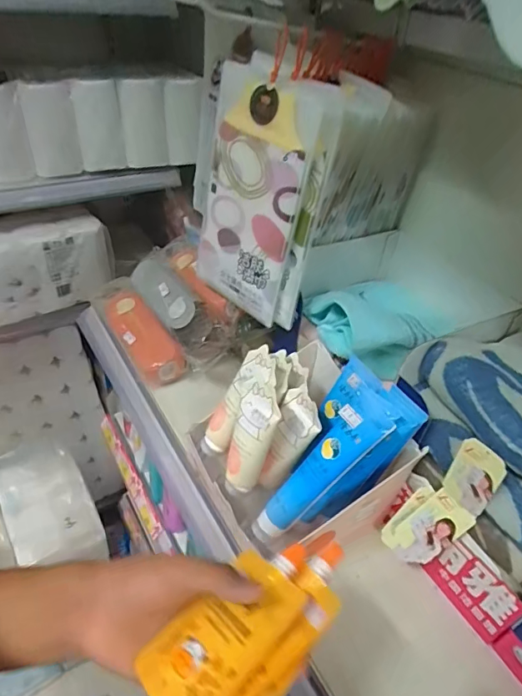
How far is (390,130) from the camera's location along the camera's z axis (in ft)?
1.666

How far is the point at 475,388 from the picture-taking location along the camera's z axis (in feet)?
1.328

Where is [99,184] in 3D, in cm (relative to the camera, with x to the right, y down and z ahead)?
(-33.0, -33.3, 96.1)

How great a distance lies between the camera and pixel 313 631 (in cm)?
30.9

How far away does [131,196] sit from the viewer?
3.324 ft

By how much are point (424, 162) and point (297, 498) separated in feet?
1.389

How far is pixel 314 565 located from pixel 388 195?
0.440m

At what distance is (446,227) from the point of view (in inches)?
25.88

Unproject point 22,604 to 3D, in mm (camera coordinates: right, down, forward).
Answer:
(-166, 178, 327)

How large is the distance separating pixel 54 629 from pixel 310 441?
248mm

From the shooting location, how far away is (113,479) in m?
1.435

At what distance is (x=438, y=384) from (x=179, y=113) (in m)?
0.713

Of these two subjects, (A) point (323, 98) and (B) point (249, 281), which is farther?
(B) point (249, 281)

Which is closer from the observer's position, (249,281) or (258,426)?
(258,426)

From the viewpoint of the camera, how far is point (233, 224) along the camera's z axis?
1.861 ft

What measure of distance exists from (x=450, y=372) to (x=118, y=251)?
103.1 cm

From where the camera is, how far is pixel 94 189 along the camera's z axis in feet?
3.142

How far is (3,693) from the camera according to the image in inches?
46.82

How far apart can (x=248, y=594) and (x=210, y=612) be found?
0.040m

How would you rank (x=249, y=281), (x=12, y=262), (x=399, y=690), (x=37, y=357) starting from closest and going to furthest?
1. (x=399, y=690)
2. (x=249, y=281)
3. (x=12, y=262)
4. (x=37, y=357)

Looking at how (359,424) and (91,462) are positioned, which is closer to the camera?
(359,424)

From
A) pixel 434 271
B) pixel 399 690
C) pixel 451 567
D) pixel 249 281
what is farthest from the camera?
pixel 434 271

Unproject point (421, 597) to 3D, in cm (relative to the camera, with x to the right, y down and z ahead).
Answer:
(15.6, 24.3, 45.7)
